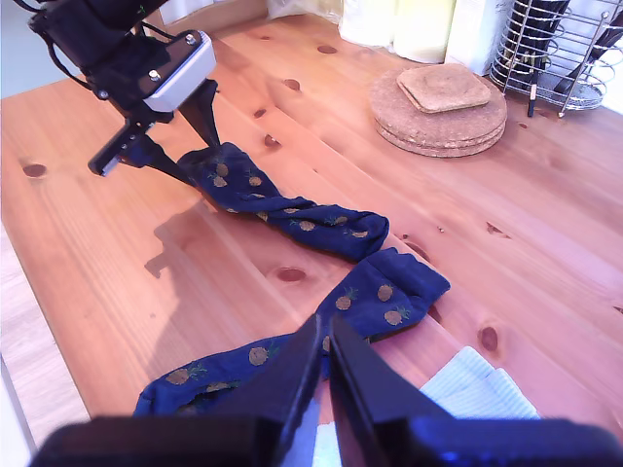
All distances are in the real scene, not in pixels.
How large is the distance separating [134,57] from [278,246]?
213 mm

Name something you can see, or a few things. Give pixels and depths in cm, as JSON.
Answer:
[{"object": "knotty wooden tabletop", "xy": [118, 264], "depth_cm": 44.1}]

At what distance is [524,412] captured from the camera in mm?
308

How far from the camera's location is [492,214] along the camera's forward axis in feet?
1.608

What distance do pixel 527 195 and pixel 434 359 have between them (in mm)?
251

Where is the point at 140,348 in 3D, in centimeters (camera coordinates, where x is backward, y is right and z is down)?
(-37.9, -15.2, 9.7)

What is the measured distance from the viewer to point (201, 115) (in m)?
0.455

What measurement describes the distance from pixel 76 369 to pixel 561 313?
1.393ft

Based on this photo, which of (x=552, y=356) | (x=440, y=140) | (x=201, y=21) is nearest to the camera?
(x=552, y=356)

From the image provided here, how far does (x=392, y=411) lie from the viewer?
7.9 centimetres

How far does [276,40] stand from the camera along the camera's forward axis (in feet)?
2.587

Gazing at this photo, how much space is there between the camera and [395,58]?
29.24 inches

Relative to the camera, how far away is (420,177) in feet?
1.750

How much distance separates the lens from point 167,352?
14.82 inches

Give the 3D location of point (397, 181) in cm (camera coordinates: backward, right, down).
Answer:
(-52.9, 9.5, -6.5)

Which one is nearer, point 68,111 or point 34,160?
point 34,160

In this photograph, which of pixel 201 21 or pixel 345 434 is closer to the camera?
pixel 345 434

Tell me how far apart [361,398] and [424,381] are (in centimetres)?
29.9
